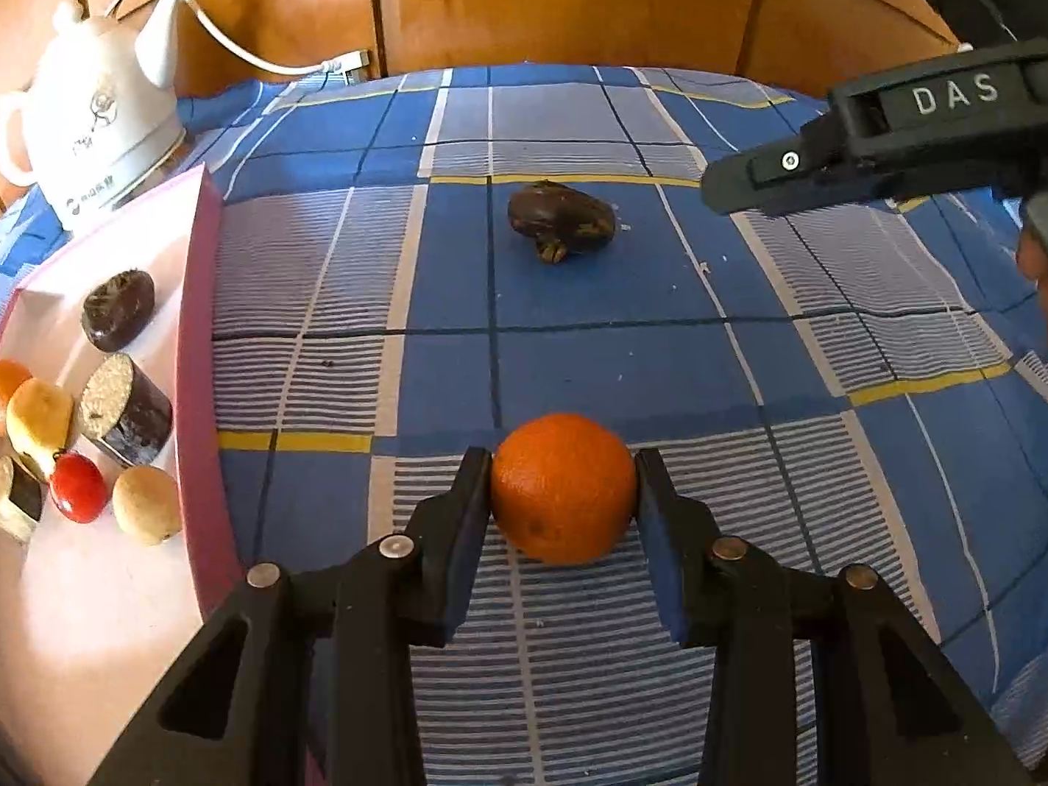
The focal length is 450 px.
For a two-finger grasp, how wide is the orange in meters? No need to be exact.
0.03 m.
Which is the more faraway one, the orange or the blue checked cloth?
The blue checked cloth.
